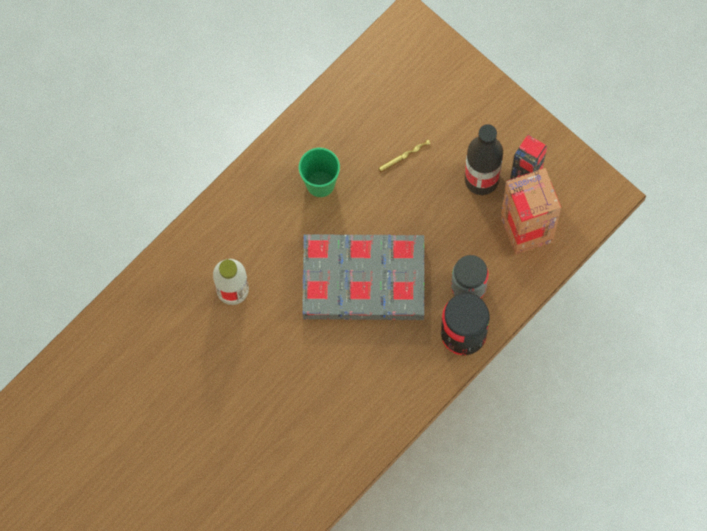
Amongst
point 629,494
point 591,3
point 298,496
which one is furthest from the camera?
point 591,3

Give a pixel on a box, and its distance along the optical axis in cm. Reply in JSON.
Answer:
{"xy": [530, 211], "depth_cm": 377.9}

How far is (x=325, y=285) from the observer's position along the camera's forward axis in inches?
154.02

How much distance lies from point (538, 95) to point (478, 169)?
2.861 ft

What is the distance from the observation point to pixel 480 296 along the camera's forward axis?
3912mm

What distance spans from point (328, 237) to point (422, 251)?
161 millimetres

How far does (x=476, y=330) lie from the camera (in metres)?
3.788

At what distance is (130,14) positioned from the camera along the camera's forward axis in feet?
15.622

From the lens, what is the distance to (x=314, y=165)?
3.975 m

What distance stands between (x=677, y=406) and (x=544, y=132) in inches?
30.13

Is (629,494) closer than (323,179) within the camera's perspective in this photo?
No

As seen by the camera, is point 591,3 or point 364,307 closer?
point 364,307

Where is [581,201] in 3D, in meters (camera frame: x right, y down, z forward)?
(0.390, -0.109, 3.983)

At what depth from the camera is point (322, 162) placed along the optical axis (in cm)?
396.8

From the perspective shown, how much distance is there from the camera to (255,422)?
3879 mm

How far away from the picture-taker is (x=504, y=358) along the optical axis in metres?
4.545

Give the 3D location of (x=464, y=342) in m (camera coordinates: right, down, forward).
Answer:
(0.182, 0.126, 3.821)

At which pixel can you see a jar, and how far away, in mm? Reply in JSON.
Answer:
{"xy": [470, 276], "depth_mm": 3849}

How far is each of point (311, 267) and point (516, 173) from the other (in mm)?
379
